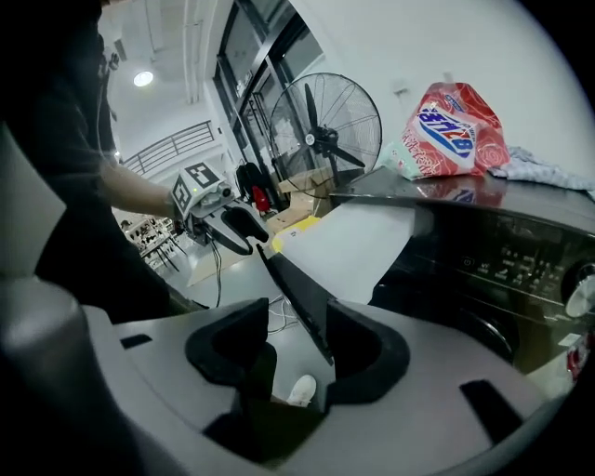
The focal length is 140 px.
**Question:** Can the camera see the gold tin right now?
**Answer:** no

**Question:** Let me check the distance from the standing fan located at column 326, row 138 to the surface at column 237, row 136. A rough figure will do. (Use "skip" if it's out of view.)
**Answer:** 3.8 meters

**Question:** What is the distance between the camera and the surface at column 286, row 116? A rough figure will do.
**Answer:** 1.6 meters

